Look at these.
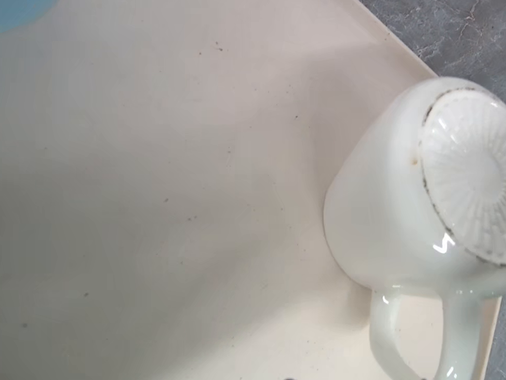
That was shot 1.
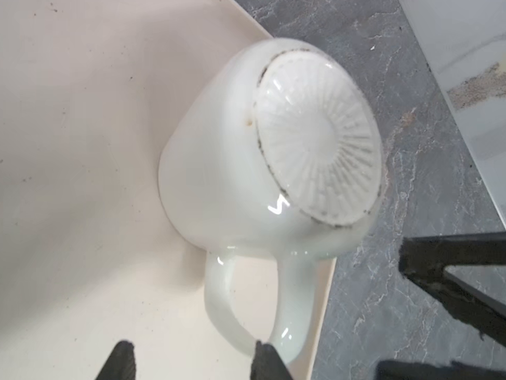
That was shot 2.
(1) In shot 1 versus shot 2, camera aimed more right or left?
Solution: Left
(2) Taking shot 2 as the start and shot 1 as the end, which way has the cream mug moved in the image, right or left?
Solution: Right
